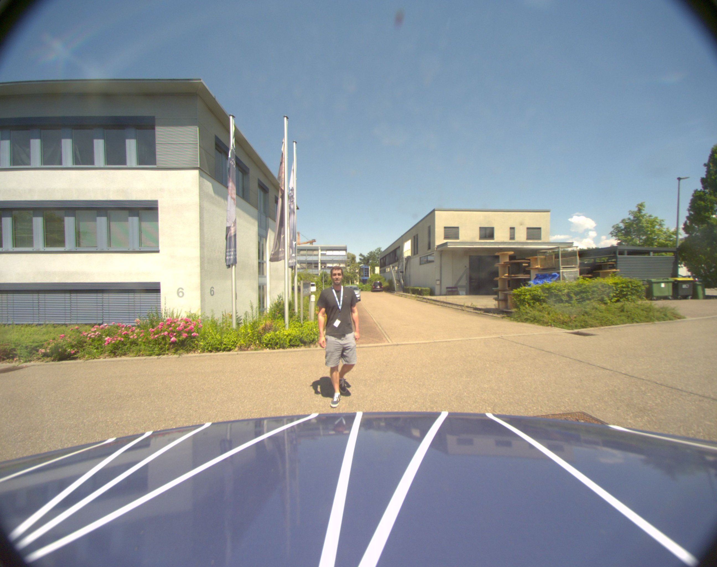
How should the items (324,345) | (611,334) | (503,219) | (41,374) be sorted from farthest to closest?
(503,219) > (611,334) > (41,374) > (324,345)

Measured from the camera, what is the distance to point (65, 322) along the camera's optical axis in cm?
999

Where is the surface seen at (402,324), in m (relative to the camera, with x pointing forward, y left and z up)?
(10.07, -1.69, -1.53)

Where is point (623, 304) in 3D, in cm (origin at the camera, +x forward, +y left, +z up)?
(982, -1028, -72)

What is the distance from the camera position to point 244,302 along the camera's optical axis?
13.7m

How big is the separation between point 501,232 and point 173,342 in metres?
29.1

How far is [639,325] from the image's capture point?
26.8 ft

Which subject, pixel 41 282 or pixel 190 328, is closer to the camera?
pixel 190 328

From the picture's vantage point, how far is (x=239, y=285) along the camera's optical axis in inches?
516

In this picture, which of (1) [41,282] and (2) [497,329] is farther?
(1) [41,282]

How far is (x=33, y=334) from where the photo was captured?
7133mm

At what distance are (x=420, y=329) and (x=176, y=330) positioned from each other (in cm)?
730

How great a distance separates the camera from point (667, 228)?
21.7 m

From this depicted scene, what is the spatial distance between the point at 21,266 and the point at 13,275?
0.49 metres

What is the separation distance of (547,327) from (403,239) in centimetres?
3433

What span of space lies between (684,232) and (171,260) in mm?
29393

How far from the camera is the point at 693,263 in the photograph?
50.9ft

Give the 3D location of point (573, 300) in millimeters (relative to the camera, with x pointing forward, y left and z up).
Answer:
(9455, -8021, -526)

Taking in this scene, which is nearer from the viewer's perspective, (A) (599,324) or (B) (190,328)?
(B) (190,328)

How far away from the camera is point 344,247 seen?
58.4 m

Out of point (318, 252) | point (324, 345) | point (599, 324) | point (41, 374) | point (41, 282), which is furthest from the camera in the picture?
point (318, 252)

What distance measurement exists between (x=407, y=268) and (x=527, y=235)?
16.0 meters

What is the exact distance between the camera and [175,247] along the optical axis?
981 cm
